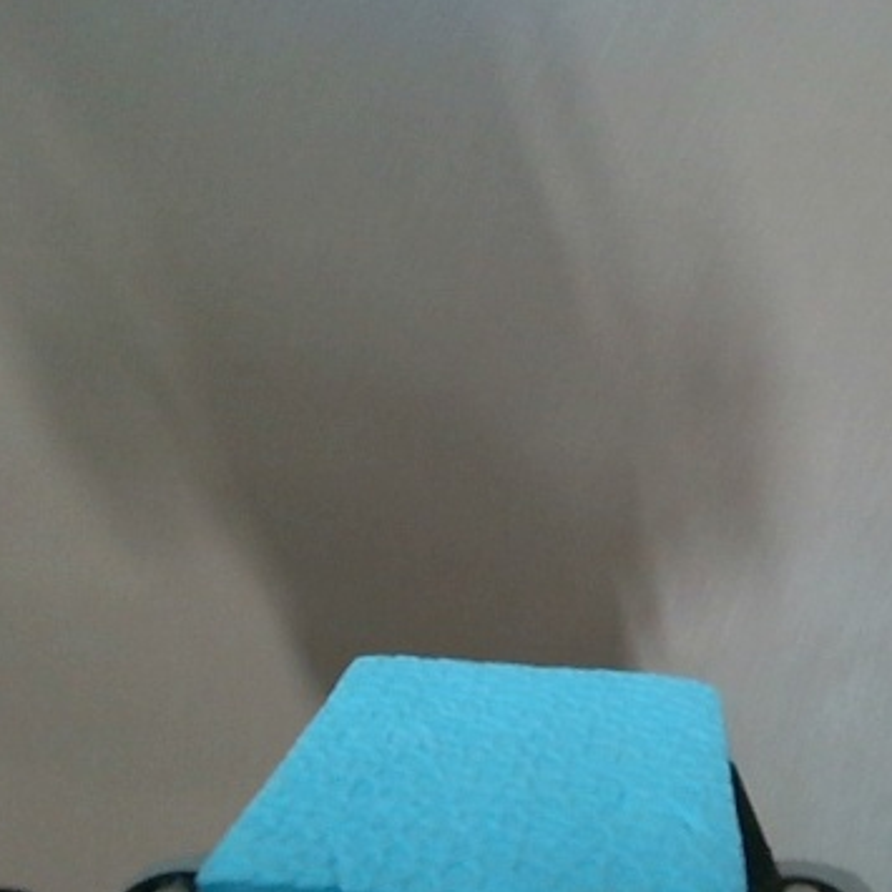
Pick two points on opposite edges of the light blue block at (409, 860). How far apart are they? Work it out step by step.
True size ≈ 5.8 cm
Edge pixels: (209, 860), (742, 860)
Size in the image = 742 - 209 = 533 px
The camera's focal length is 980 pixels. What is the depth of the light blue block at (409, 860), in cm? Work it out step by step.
Depth = focal length · true size / size in the image = 980 · 5.8 / 533 = 10.7 cm
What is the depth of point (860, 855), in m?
0.203
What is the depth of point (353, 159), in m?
0.179
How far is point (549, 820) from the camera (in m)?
0.111
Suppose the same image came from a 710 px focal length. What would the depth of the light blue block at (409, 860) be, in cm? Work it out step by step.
Depth = focal length · true size / size in the image = 710 · 5.8 / 533 = 7.7 cm
